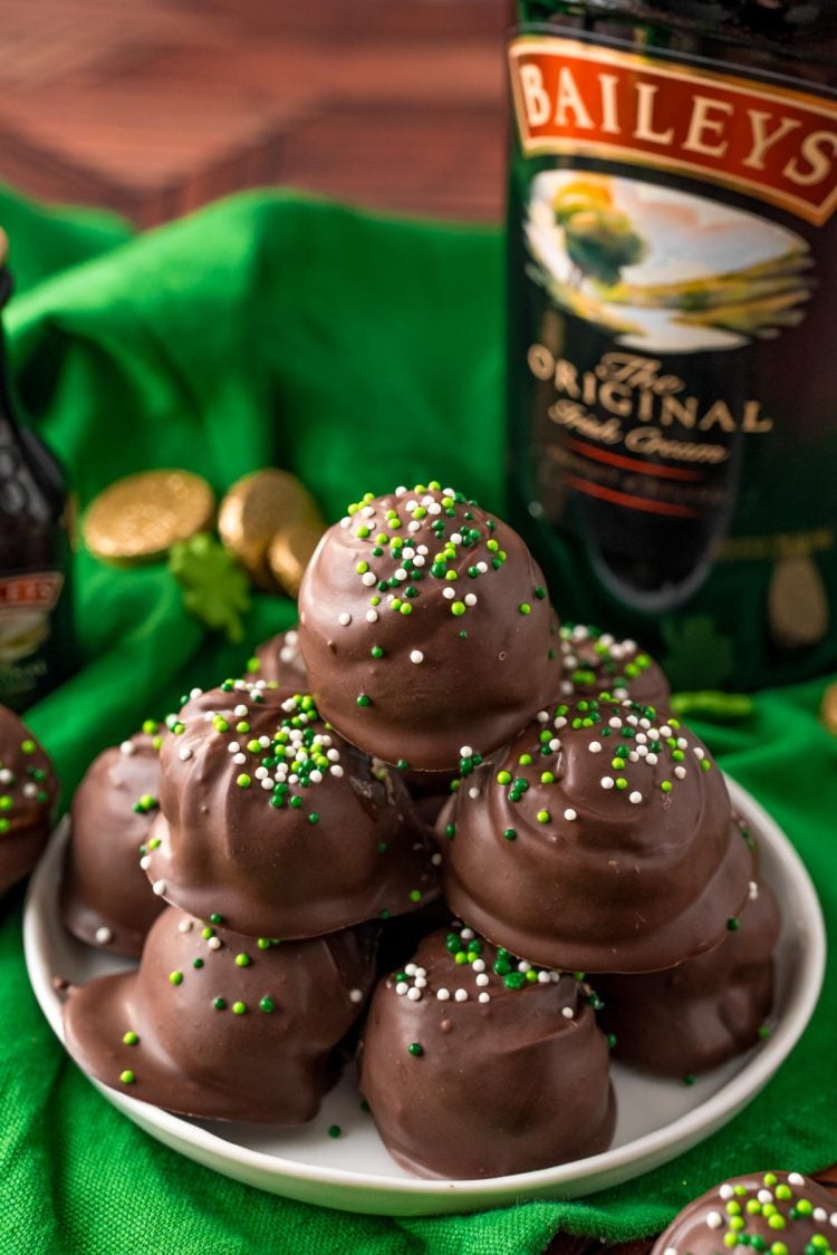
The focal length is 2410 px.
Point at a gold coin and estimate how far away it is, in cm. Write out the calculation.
Location: (147, 514)
Opposite edges: (84, 540), (211, 490)
Span in pixels = √((211 − 84)² + (540 − 490)²) = 136 px
Actual span ≈ 3.4 cm
Depth = focal length × actual span / span in pixels = 2410 × 3.4 / 136 = 60.2 cm
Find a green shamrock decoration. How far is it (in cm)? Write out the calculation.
Location: (211, 583)
Opposite edges: (188, 540), (242, 638)
Span in pixels = √((242 − 188)² + (638 − 540)²) = 112 px
Actual span ≈ 2.6 cm
Depth = focal length × actual span / span in pixels = 2410 × 2.6 / 112 = 55.9 cm
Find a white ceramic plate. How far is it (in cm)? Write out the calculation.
Location: (363, 1151)
Opposite edges: (112, 1101), (789, 1051)
Span in pixels = √((789 − 112)² + (1101 − 1051)²) = 679 px
Actual span ≈ 12.2 cm
Depth = focal length × actual span / span in pixels = 2410 × 12.2 / 679 = 43.3 cm
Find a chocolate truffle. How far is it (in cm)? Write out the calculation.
Location: (222, 1021)
Opposite edges: (67, 1038), (363, 1003)
Span in pixels = √((363 − 67)² + (1038 − 1003)²) = 298 px
Actual span ≈ 5.3 cm
Depth = focal length × actual span / span in pixels = 2410 × 5.3 / 298 = 42.9 cm
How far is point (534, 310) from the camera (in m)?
0.53
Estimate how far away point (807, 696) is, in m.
0.56
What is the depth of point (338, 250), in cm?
64.3
